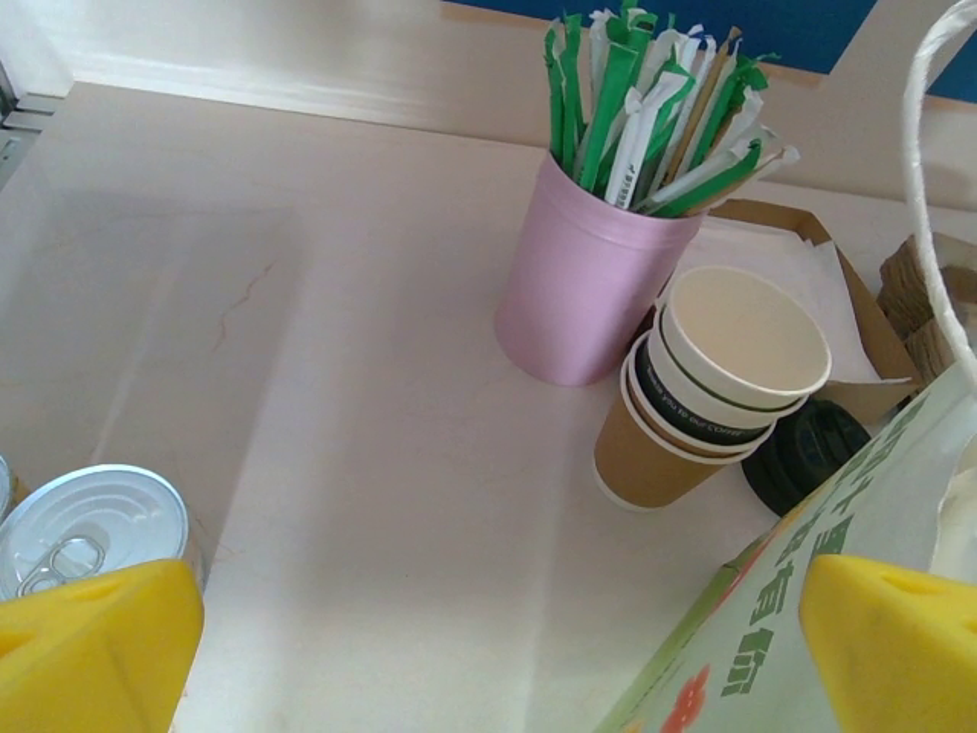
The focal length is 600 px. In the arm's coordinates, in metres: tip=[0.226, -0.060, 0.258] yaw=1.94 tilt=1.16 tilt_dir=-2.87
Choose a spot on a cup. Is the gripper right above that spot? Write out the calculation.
Cup: pixel (591, 266)
Going straight down, the gripper lands: below the picture
Gap right in the picture ≈ 0.090 m
Gap up in the picture ≈ 0.249 m
Picture right, in the arm's axes = (cos(yaw), sin(yaw)) = (cos(1.94), sin(1.94)) = (-0.361, 0.933)
Picture up, in the arm's axes = (-sin(yaw), cos(yaw)) = (-0.933, -0.361)
Move = gap right × picture right + gap up × picture up = 0.090 × (-0.361, 0.933) + 0.249 × (-0.933, -0.361) = (-0.265, -0.006) m
Goal = tip + move = (0.226, -0.060) + (-0.265, -0.006) = (-0.039, -0.066) m
Distance to move = √((-0.265)² + (-0.006)²) = 0.265 m
Lined up (within 0.02 m)? 0.265 ≥ 0.02, so no
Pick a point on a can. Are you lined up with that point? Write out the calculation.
Can: pixel (99, 519)
Going straight down, the gripper lands: below the picture
Gap right in the picture ≈ -0.139 m
Gap up in the picture ≈ 0.086 m
Picture right, in the arm's axes = (cos(yaw), sin(yaw)) = (cos(1.94), sin(1.94)) = (-0.361, 0.933)
Picture up, in the arm's axes = (-sin(yaw), cos(yaw)) = (-0.933, -0.361)
Move = gap right × picture right + gap up × picture up = -0.139 × (-0.361, 0.933) + 0.086 × (-0.933, -0.361) = (-0.030, -0.161) m
Goal = tip + move = (0.226, -0.060) + (-0.030, -0.161) = (0.196, -0.221) m
Distance to move = √((-0.030)² + (-0.161)²) = 0.164 m
Lined up (within 0.02 m)? 0.164 ≥ 0.02, so no
